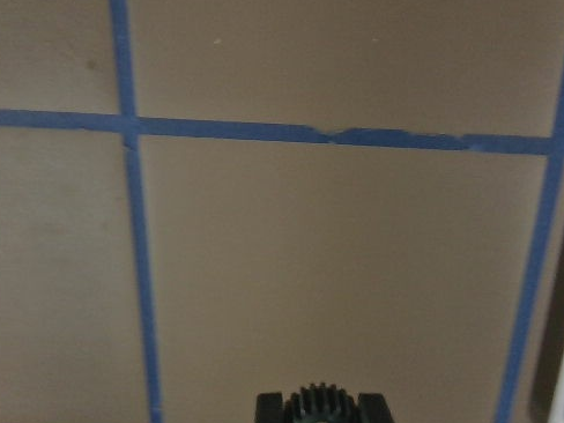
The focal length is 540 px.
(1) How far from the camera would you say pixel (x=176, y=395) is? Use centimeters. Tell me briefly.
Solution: That's 37.7 centimetres.
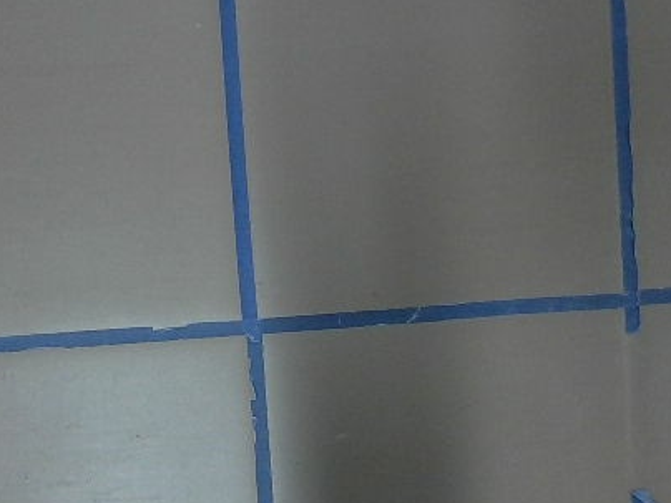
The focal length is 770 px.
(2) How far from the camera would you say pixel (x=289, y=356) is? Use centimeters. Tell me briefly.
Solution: That's 48.4 centimetres.
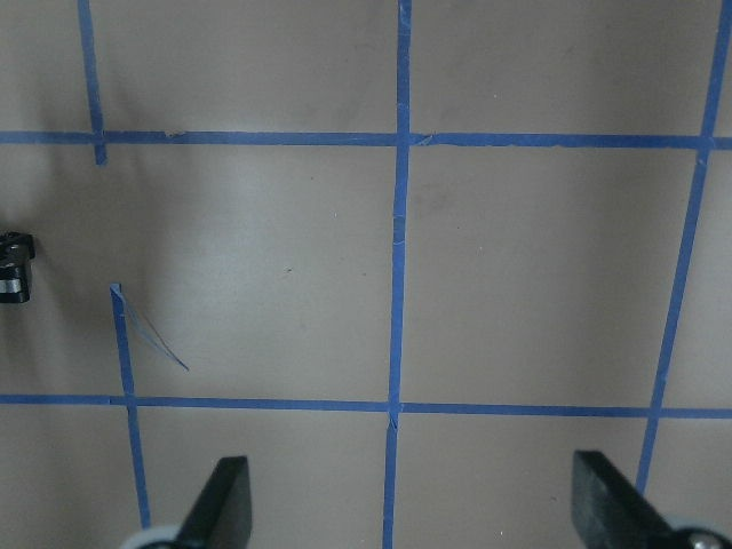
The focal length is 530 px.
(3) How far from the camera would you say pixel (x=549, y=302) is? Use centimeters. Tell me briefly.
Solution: That's 45.8 centimetres.
